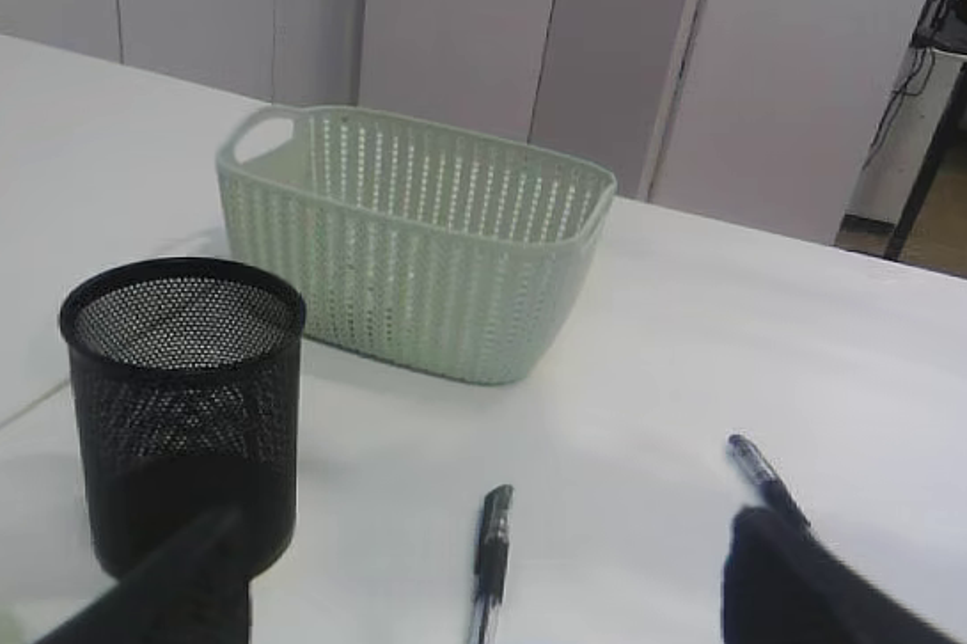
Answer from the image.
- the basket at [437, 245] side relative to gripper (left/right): left
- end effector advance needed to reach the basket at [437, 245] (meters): 0.310
